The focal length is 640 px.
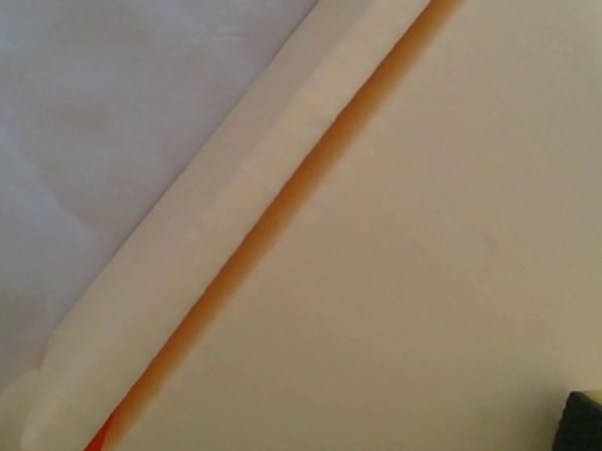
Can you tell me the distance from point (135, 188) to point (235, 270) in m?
0.04

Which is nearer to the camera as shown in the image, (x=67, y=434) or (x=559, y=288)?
(x=67, y=434)

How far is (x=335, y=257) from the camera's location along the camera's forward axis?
8.8 centimetres

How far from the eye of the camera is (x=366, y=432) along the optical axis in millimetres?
95

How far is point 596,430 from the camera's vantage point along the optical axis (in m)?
0.09

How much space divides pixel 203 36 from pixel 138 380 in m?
0.06

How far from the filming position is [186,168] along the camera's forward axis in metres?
0.11

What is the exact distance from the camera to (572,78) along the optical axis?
0.319ft

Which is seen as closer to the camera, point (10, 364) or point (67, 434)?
point (67, 434)

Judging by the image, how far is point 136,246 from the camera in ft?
0.33

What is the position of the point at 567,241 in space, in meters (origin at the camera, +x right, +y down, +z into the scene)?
(0.042, 0.002, 0.104)

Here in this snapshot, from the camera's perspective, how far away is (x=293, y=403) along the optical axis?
87 mm

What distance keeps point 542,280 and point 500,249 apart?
10mm

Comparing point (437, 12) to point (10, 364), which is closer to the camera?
point (437, 12)

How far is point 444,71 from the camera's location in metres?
0.09

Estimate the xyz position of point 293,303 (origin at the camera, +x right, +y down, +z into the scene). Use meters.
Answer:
(-0.001, 0.010, 0.084)

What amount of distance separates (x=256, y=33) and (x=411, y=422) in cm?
6.9

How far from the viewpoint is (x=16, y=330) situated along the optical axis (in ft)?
0.35

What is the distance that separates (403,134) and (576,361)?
0.05 m

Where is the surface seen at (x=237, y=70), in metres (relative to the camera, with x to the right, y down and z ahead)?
(-0.011, -0.027, 0.111)

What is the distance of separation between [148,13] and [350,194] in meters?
0.05
